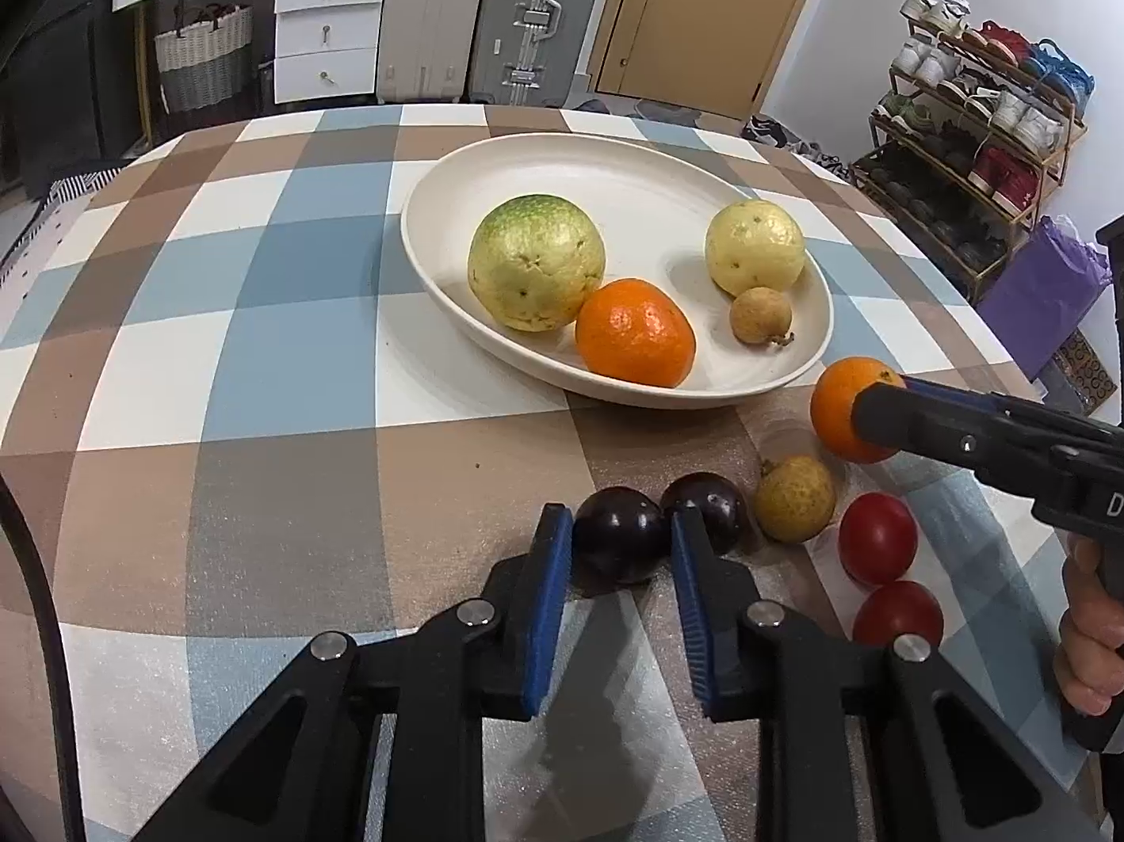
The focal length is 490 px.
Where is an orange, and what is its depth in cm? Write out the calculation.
Position in the image: (632, 334)
Opposite edges: (577, 316), (695, 345)
Size in pixels = sqrt((695 - 577)^2 + (345 - 316)^2) = 122 px
True size: about 4.4 cm
Distance from the camera = focal length * true size / size in pixels = 490 * 4.4 / 122 = 17.7 cm
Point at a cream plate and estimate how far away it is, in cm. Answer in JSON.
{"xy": [649, 202], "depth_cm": 29.7}
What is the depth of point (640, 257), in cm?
25.8
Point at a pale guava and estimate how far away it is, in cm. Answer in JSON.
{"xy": [535, 260], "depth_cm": 16.1}
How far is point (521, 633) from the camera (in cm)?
7.6
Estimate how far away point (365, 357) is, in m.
0.173
